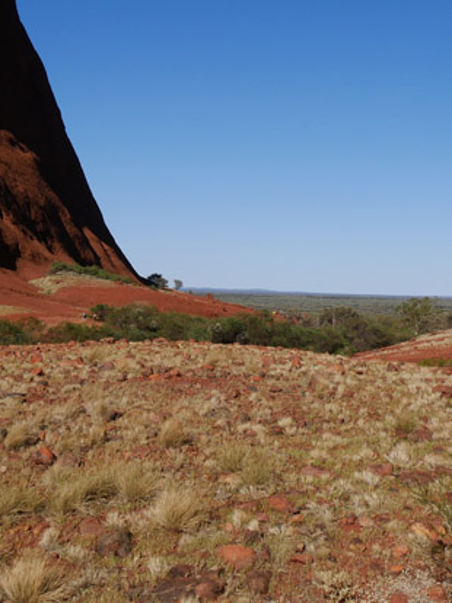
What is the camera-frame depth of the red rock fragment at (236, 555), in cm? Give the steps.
Edges: (216, 554), (255, 556)
Actual size across the line of sight ≈ 32.4 cm
Size in the image = √((255 - 216)² + (556 - 554)²) = 39 px
Focal length ≈ 640 px
Depth = focal length × actual size / size in the image = 640 × 32.4 / 39 = 531.7 cm
